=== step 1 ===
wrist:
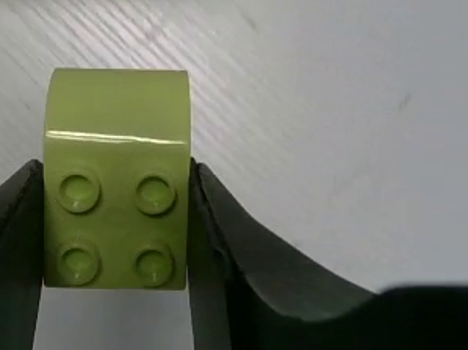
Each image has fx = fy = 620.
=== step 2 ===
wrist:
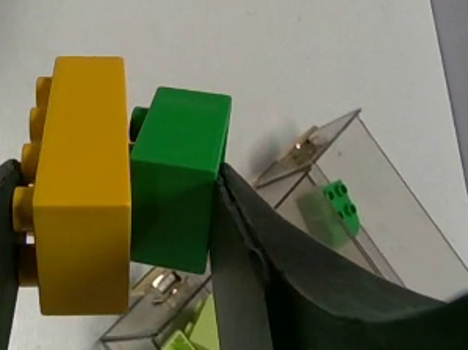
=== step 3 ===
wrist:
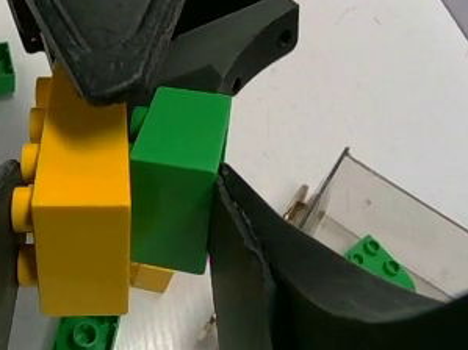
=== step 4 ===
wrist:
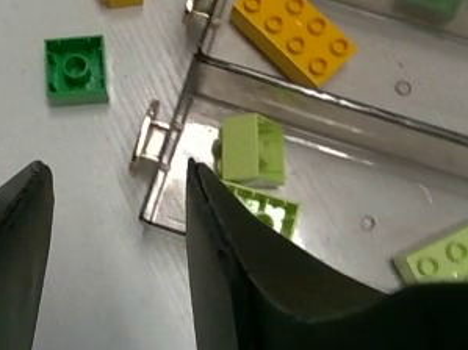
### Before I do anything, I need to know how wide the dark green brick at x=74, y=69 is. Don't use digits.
three centimetres

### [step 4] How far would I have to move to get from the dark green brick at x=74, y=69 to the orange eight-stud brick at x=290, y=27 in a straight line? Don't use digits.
twelve centimetres

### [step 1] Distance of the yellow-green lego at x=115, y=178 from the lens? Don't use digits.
thirteen centimetres

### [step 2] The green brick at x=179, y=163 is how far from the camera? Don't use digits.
thirteen centimetres

